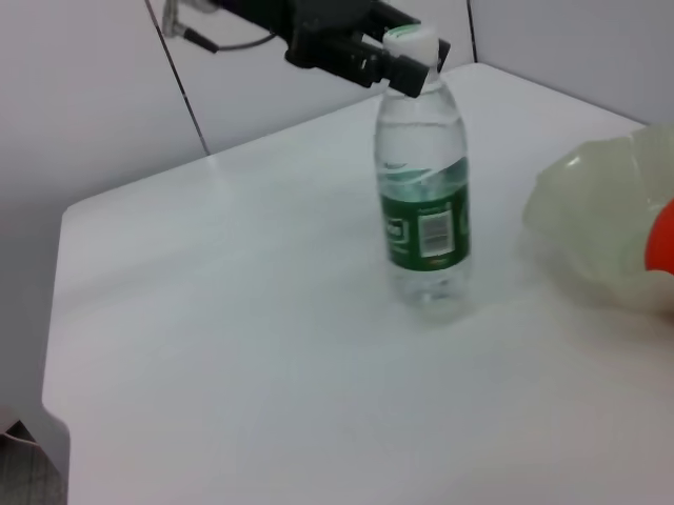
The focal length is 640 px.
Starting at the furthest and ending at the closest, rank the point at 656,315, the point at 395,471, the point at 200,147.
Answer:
the point at 200,147, the point at 656,315, the point at 395,471

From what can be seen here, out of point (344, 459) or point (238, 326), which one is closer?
point (344, 459)

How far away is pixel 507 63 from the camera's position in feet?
2.769

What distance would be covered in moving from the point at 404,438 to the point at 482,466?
0.050 metres

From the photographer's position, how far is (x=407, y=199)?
1.325 feet

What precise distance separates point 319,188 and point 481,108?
0.232m

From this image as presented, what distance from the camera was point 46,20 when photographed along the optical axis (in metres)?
0.732

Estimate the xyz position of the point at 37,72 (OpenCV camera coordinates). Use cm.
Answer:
(-35.8, -21.3, 75.2)

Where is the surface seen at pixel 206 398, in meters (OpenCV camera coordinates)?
(-0.097, 0.102, 0.453)

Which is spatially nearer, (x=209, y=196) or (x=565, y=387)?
(x=565, y=387)

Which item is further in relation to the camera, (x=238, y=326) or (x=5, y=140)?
(x=5, y=140)

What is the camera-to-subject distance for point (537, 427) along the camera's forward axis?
36.5 cm

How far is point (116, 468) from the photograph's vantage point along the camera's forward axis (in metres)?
0.417

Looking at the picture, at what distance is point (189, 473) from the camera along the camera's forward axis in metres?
0.399

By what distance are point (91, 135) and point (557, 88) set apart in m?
0.572

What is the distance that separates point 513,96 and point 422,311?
41.0 centimetres

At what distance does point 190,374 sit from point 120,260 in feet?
0.756

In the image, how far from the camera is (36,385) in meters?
0.944

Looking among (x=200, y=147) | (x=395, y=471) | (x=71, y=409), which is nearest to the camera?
(x=395, y=471)

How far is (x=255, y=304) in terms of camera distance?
537 mm

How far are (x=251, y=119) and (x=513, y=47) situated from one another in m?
0.355

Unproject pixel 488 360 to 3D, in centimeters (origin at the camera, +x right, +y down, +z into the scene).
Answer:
(9.4, 7.0, 41.8)

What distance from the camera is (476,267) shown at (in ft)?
1.661
